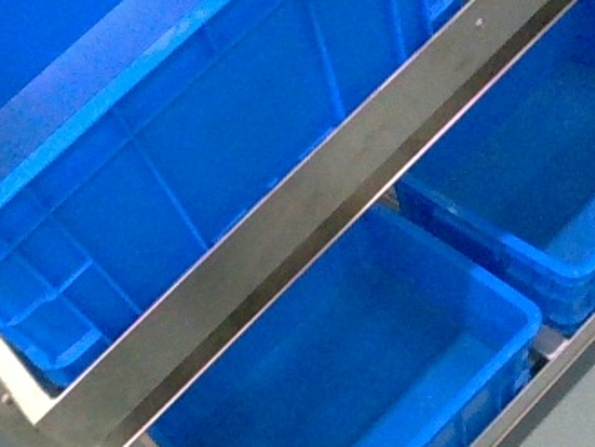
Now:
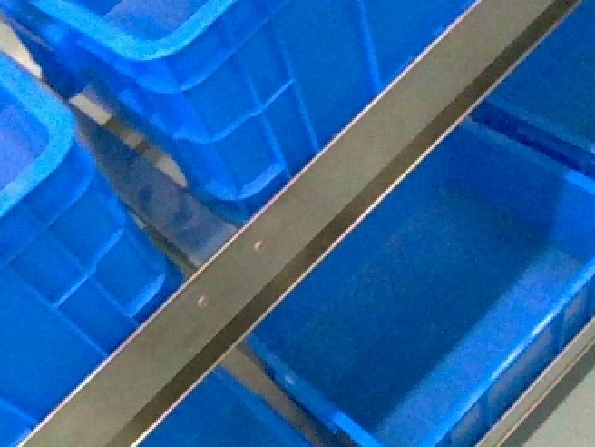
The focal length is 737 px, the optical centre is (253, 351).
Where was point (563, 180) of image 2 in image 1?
out of view
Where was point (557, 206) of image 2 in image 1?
out of view
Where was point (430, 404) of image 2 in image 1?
[574, 248]
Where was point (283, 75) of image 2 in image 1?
out of view
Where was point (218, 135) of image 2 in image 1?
out of view
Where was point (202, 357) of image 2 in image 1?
[458, 97]
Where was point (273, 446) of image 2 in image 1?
[416, 295]
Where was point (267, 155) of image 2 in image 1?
out of view
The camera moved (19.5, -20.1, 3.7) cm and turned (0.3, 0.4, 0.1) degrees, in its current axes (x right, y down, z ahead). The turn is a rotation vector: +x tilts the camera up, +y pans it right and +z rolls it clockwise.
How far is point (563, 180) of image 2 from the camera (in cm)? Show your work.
Match in image 1: out of view, so can't triangulate
Estimated depth ~ 88.0 cm
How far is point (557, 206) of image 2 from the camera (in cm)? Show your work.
Match in image 1: out of view, so can't triangulate
Estimated depth ~ 92.5 cm
